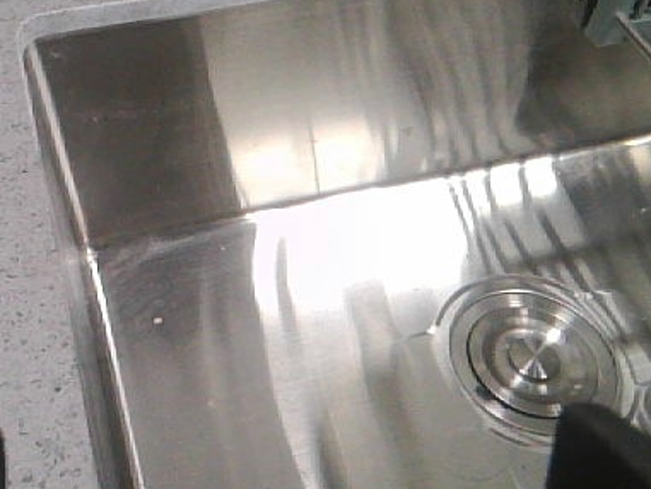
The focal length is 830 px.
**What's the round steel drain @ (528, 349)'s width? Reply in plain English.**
The round steel drain @ (528, 349) is roughly 0.112 meters across.

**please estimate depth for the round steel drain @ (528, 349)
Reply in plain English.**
The scene depth at the round steel drain @ (528, 349) is 0.567 meters.

